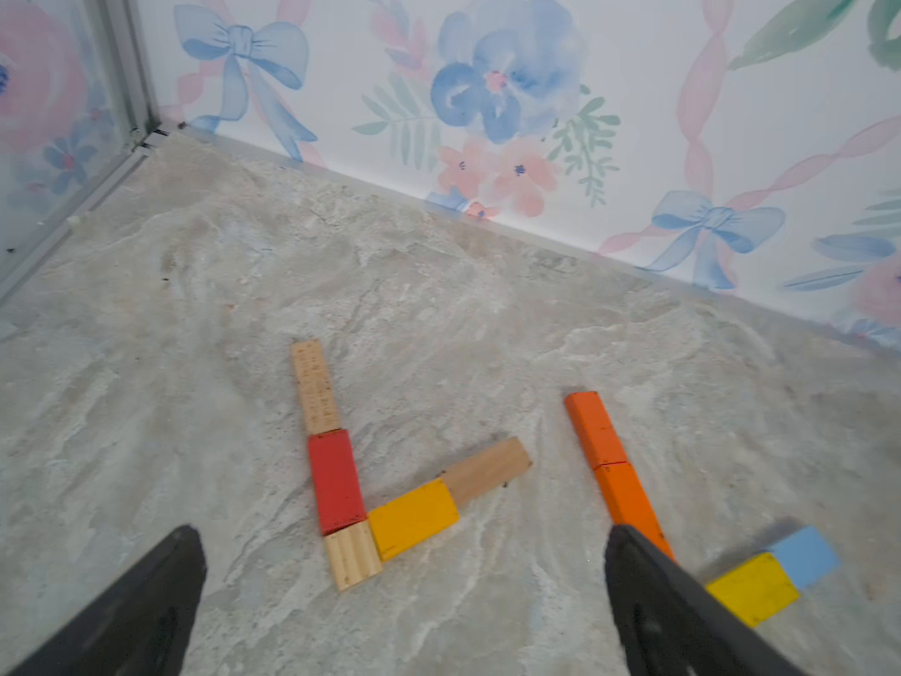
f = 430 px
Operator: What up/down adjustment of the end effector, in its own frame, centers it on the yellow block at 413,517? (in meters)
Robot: 0.166 meters down
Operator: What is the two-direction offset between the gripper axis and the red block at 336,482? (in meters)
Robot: 0.048 meters left / 0.148 meters down
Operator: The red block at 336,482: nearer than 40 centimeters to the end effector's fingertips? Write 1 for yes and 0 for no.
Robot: 1
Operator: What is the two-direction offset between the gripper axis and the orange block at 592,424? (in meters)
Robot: 0.158 meters right / 0.166 meters down
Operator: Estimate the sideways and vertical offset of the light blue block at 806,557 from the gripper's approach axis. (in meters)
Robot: 0.316 meters right / 0.235 meters down
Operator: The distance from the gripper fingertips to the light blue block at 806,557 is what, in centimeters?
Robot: About 42.3 centimeters
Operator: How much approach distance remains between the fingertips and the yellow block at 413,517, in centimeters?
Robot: About 13.4 centimeters
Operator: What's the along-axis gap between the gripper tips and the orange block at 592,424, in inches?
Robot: About 8.6 inches
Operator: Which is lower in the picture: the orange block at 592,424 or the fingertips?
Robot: The fingertips
